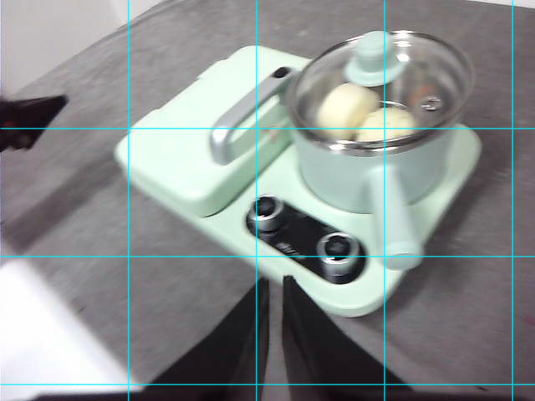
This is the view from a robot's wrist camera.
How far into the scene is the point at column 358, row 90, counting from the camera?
Estimated at 14.2 in.
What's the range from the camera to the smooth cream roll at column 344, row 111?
About 14.0 in from the camera.
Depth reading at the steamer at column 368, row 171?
It's about 12.4 in away.
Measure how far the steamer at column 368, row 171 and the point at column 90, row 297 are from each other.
Close to 13.1 in.
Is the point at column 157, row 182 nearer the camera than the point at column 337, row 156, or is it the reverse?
The point at column 337, row 156.
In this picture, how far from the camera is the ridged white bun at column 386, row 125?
13.4 in, roughly.
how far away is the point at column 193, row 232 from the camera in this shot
Maybe 17.9 in.
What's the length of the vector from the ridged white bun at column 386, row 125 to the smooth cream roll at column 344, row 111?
Just about 1.6 in.
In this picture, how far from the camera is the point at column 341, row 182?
Estimated at 13.3 in.
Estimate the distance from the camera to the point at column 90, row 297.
Roughly 16.7 in.
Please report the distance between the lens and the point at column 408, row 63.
Depth: 13.2 in.
